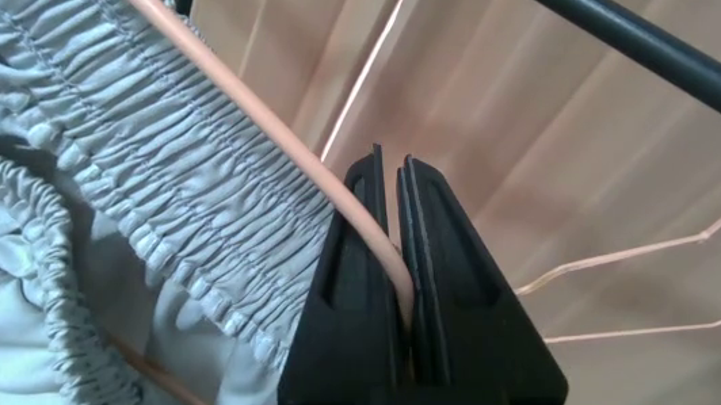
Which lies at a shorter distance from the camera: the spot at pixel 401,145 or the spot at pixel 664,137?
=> The spot at pixel 664,137
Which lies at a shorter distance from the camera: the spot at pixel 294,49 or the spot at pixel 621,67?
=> The spot at pixel 621,67
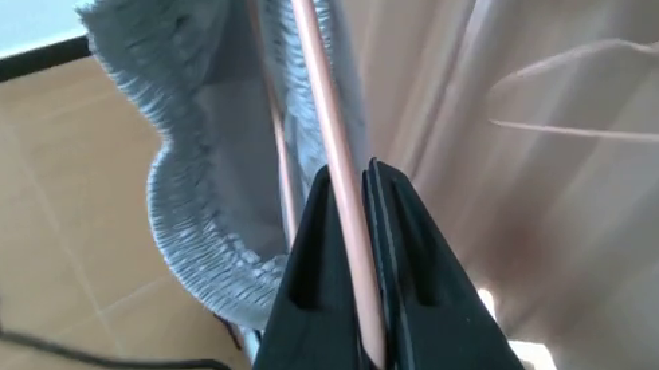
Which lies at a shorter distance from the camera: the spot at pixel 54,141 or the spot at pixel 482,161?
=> The spot at pixel 482,161
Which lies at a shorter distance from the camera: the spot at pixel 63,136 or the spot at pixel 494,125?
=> The spot at pixel 494,125
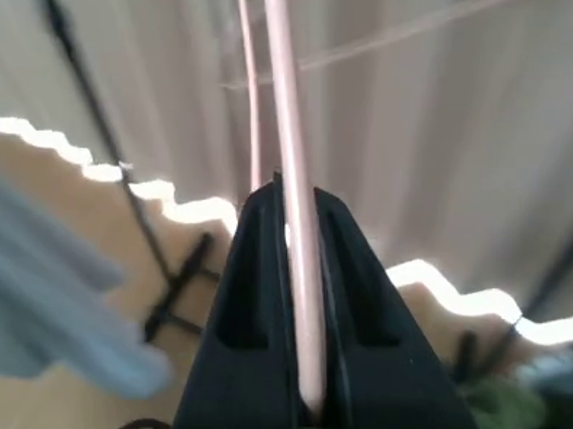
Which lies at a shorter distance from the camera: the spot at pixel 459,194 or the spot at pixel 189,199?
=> The spot at pixel 459,194
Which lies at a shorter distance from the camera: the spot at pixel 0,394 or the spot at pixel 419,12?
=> The spot at pixel 419,12
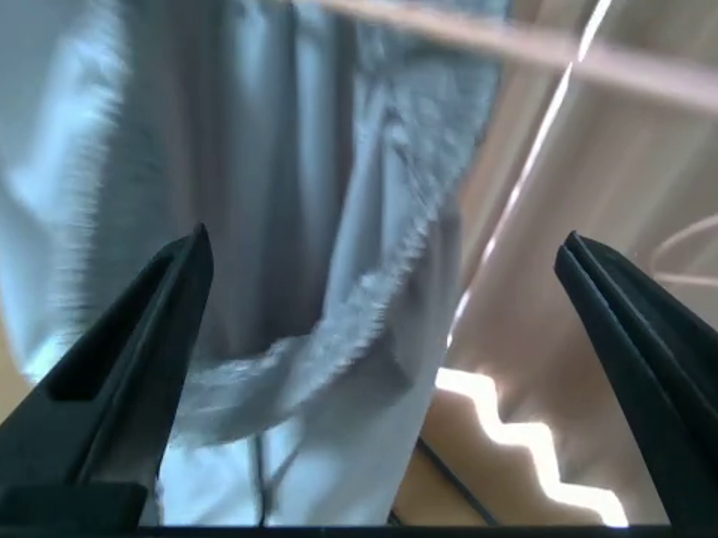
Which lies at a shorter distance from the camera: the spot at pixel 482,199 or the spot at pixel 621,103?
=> The spot at pixel 621,103
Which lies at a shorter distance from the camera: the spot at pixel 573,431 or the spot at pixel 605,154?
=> The spot at pixel 605,154
